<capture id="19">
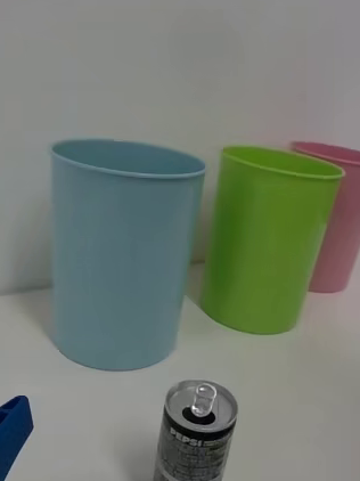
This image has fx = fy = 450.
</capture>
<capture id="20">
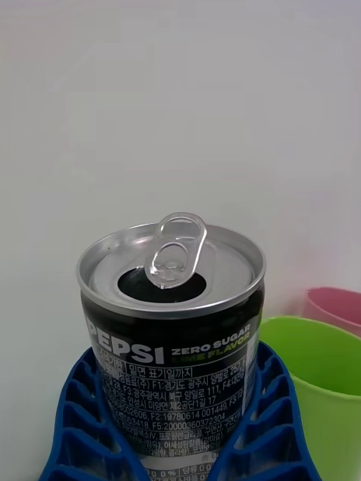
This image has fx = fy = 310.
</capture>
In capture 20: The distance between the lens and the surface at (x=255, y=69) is 16.0 inches.
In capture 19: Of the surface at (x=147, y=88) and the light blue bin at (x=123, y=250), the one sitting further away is the surface at (x=147, y=88).
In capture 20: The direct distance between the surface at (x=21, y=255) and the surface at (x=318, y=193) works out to 18.5 inches.
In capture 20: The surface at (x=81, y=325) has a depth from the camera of 14.4 inches.
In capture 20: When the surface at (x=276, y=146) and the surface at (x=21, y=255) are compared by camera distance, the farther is the surface at (x=276, y=146).
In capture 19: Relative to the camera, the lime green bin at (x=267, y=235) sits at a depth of 21.3 inches.
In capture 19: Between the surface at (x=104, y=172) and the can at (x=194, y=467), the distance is 9.9 inches.
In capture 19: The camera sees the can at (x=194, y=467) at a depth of 11.7 inches.
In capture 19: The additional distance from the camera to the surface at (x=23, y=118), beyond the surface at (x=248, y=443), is 5.7 inches.
